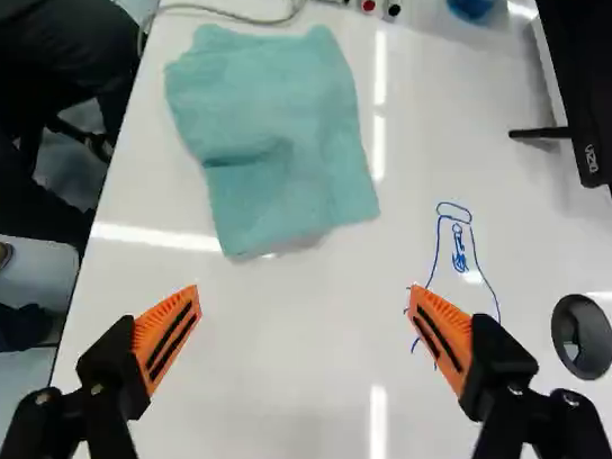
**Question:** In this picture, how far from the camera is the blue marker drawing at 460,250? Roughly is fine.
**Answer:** 29 cm

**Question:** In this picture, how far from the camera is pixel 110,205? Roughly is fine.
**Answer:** 24 cm

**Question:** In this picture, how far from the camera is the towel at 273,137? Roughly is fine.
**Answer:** 24 cm

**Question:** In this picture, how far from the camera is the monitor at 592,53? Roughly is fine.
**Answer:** 30 cm

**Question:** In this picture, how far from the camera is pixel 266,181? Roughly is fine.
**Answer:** 24 cm

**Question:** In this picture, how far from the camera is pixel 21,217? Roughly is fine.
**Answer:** 52 cm

